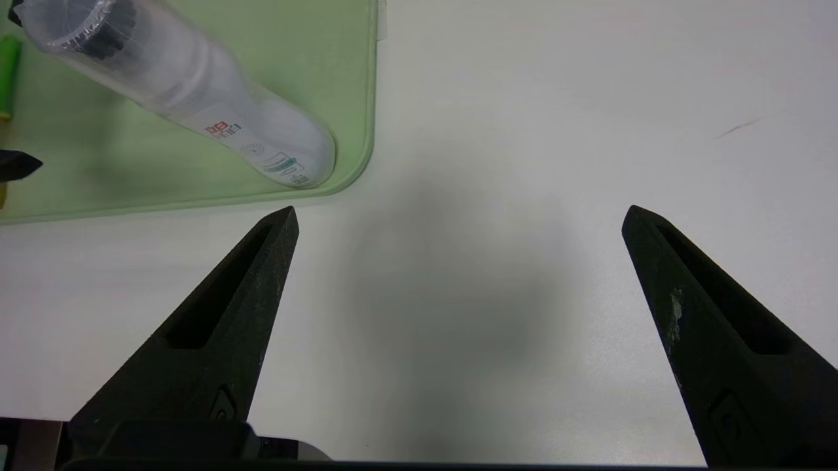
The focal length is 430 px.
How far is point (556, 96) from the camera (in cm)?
23.8
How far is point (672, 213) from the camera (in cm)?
21.1
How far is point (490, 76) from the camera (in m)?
0.251
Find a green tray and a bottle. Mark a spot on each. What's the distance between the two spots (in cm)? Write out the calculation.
Green tray: pixel (129, 164), depth ≈ 31.3 cm
Bottle: pixel (126, 41), depth ≈ 13.7 cm
Gap across the image ≈ 12.2 cm
Depth gap = 31.3 - 13.7 = 17.6 cm
Total distance = √(gap across the image² + depth gap²) = √(12.2² + 17.6²) = 21.4 cm
